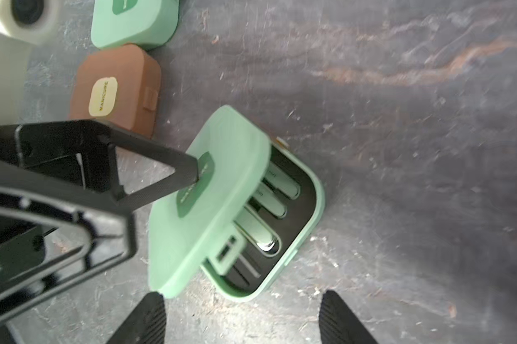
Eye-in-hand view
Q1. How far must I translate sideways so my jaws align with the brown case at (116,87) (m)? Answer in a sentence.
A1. For the fingers to line up with the brown case at (116,87), the hand should shift 0.133 m left.

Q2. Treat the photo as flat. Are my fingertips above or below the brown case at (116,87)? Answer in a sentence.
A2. The fingertips appear below the brown case at (116,87) in the photo.

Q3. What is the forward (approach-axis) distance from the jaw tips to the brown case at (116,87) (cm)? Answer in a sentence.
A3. Measured along the approach axis, the fingertips are short of the brown case at (116,87) by 22.4 cm.

